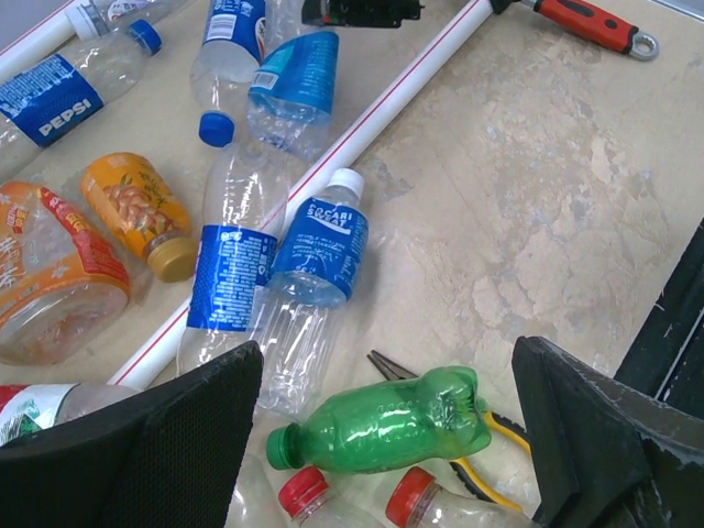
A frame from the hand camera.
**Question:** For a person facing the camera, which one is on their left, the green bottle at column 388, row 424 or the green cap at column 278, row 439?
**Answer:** the green bottle

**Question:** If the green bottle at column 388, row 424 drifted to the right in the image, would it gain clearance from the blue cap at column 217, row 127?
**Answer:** yes

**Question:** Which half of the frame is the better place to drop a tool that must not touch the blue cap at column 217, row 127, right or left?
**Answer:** right

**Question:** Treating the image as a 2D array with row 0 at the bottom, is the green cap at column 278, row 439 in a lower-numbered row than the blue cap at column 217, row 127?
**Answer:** yes

